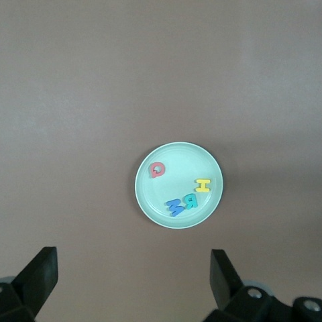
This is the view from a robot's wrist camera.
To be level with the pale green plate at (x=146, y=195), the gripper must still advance 17.0 in.
